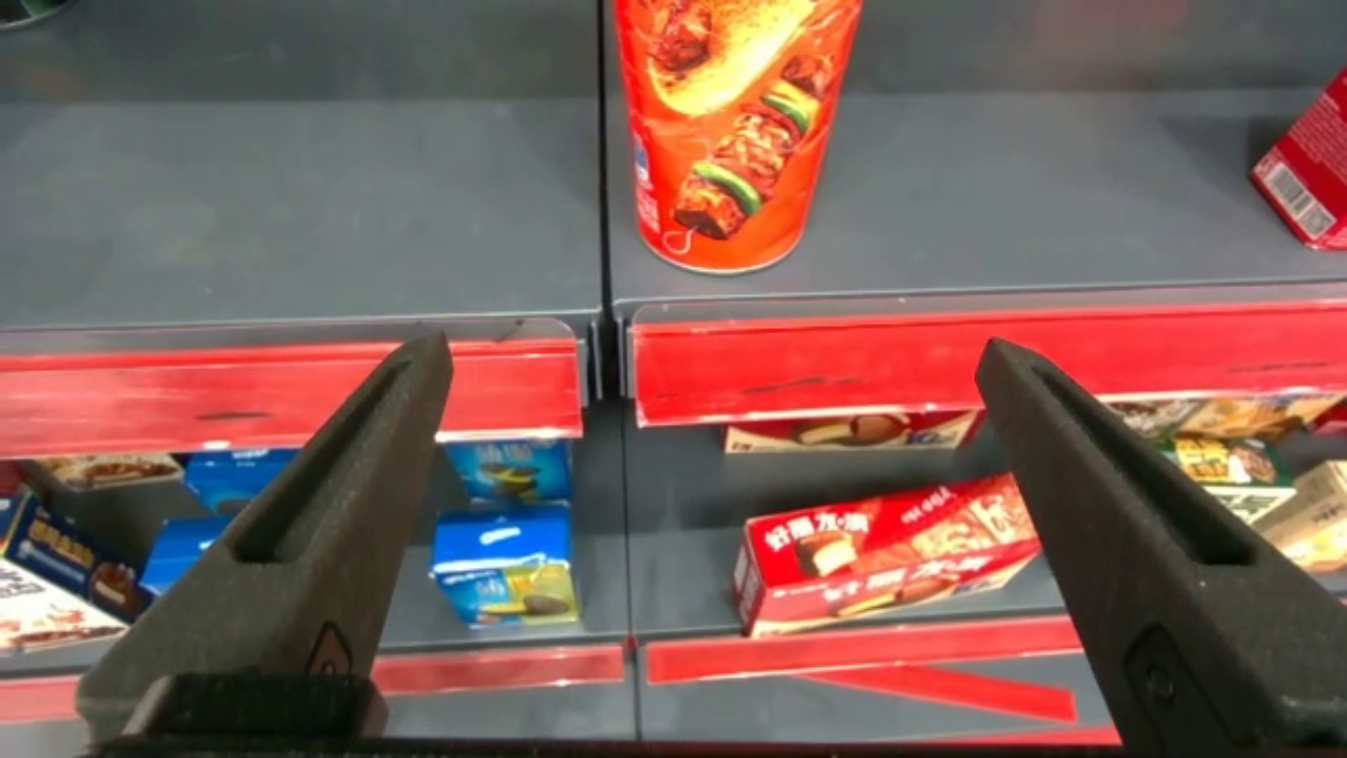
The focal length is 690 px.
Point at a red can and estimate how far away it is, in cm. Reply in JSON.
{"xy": [731, 62], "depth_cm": 18.4}
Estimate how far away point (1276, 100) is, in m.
0.305
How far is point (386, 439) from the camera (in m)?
0.094
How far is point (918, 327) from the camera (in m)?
0.238
